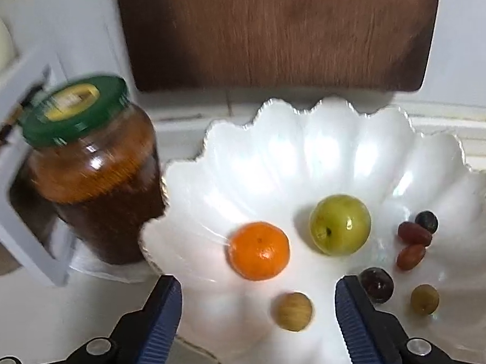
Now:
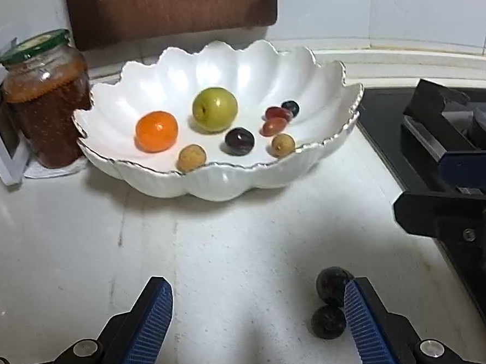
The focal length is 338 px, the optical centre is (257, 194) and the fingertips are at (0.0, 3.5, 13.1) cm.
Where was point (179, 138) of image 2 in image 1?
[291, 261]
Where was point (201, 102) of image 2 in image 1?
[327, 221]
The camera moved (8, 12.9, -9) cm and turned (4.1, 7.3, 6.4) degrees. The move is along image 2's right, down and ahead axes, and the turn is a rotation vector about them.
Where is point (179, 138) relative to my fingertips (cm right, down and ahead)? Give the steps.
Match in image 1: (291, 261)
Lens distortion: small
Without the rotation = (291, 261) rotated by (-4.1, -7.3, -6.4) degrees = (257, 284)
Parallax in y = 284 - 138 = 146 px
Pixels from centre = 284 - 194 = 90 px
Depth = (focal length * move down - pixels from centre * move ahead) / parallax = (338 * 12.9 - 90 * (-9)) / 146 = (4360.2 - (-810)) / 146 = 5170.2 / 146 = 35.4 cm
Right of the camera ≈ -8.4 cm
Down from the camera ≈ -6.1 cm
Offset = (right, down, depth) - fingertips = (-8.4, -6.1, 35.4) - (0.0, 3.5, 13.1) = (-8.4, -9.6, 22.3) cm
Is that point where the fingertips would close? no
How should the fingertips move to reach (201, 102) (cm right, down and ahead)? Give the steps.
Match in image 1: (327, 221)
Lens distortion: small
Without the rotation = (327, 221) rotated by (-4.1, -7.3, -6.4) degrees = (287, 239)
Parallax in y = 239 - 102 = 137 px
Pixels from centre = 239 - 194 = 45 px
Depth = (focal length * move down - pixels from centre * move ahead) / parallax = (338 * 12.9 - 45 * (-9)) / 137 = (4360.2 - (-405)) / 137 = 4765.2 / 137 = 34.8 cm
Right of the camera ≈ -5.9 cm
Down from the camera ≈ -9.9 cm
Offset = (right, down, depth) - fingertips = (-5.9, -9.9, 34.8) - (0.0, 3.5, 13.1) = (-5.9, -13.4, 21.7) cm
Is that point where the fingertips would close? no
